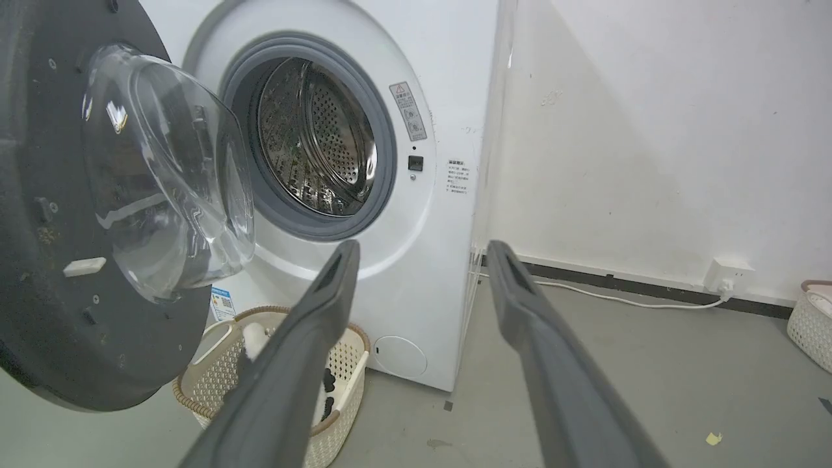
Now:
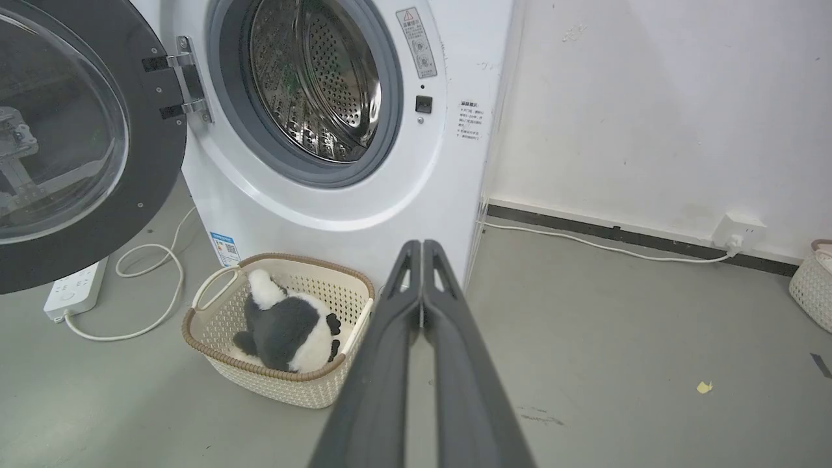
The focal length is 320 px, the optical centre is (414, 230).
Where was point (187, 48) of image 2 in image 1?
[202, 115]
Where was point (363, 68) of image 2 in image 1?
[360, 131]
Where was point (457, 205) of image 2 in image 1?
[449, 255]
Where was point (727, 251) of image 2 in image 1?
[720, 295]
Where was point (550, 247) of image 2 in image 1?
[545, 296]
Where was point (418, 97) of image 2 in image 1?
[411, 157]
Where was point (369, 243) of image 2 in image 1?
[365, 294]
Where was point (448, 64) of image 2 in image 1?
[436, 129]
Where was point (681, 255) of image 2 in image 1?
[676, 301]
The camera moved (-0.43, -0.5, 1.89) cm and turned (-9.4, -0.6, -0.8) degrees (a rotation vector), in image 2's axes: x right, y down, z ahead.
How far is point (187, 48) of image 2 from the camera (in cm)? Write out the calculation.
Same point in image 1: (202, 115)
Lens distortion: small
Corrected for the turn = (202, 115) rotated by (9.4, 0.6, 0.8) degrees = (193, 49)
Disparity in x = 193 - 187 = 6 px, too small to triangulate
Depth: about 50.4 cm
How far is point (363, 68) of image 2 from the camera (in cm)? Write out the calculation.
Same point in image 1: (360, 131)
Lens distortion: small
Corrected for the turn = (360, 131) rotated by (9.4, 0.6, 0.8) degrees = (362, 69)
Disparity in x = 362 - 363 = -1 px, too small to triangulate
Depth: about 77.0 cm
